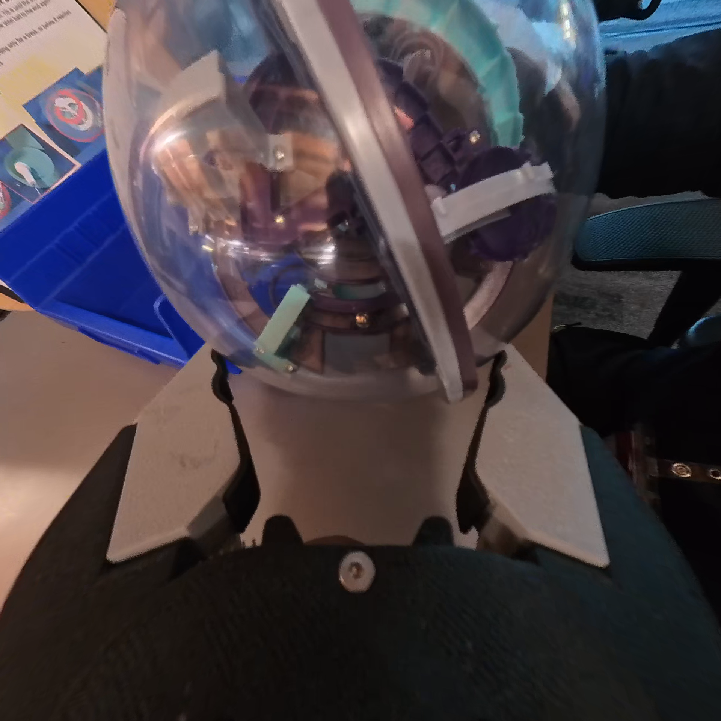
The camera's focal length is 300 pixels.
depth check: the spot at pixel <173, 37> vs the spot at pixel <421, 513>, which is farther
Answer in a sentence.
Answer: Of the pair the spot at pixel <173, 37> and the spot at pixel <421, 513>, the one farther out is the spot at pixel <421, 513>.
Find the distance between the spot at pixel <34, 504> and the spot at pixel <105, 664>. Answer in a sentence.
Answer: The 3D distance between the spot at pixel <34, 504> and the spot at pixel <105, 664> comes to 30.1 centimeters.
Along the camera's depth axis, how much farther is the spot at pixel <636, 158> than the spot at pixel <105, 664>? Answer in a sentence.
Answer: The spot at pixel <636, 158> sits deeper in the scene than the spot at pixel <105, 664>, by 22.0 centimeters.
Is the spot at pixel <126, 507> or is the spot at pixel <34, 504> the farther one from the camera? Answer in a sentence.
Answer: Out of the spot at pixel <126, 507> and the spot at pixel <34, 504>, the one further from the camera is the spot at pixel <34, 504>.
Camera distance of the spot at pixel <562, 67>? Answer in a sentence.
Answer: The range from the camera to the spot at pixel <562, 67> is 6.9 centimeters.
